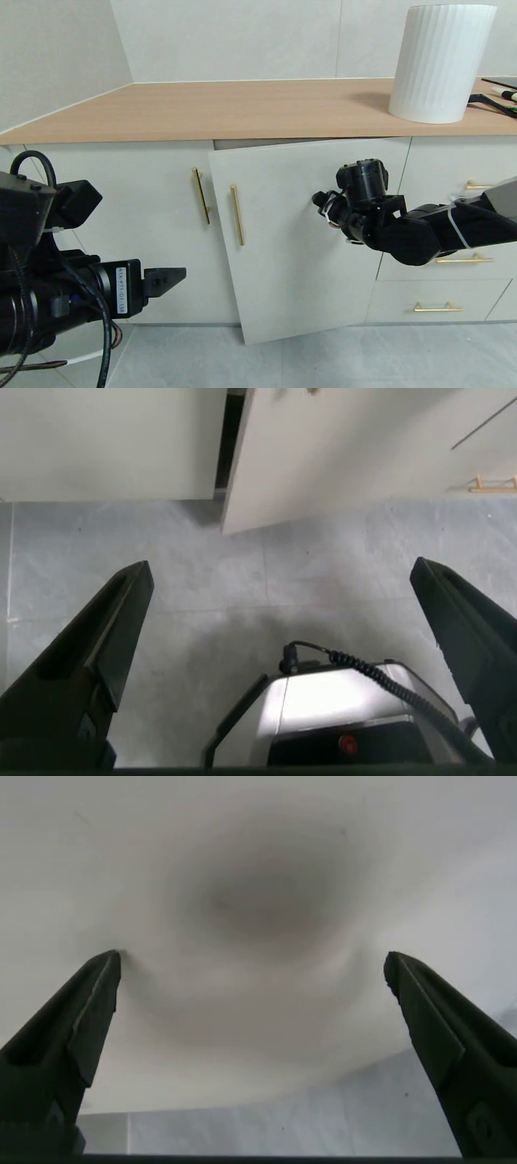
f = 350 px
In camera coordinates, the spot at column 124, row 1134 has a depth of 83.8 cm.
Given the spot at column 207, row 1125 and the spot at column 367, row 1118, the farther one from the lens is the spot at column 207, row 1125.
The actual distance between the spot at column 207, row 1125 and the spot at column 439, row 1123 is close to 46.7 cm.
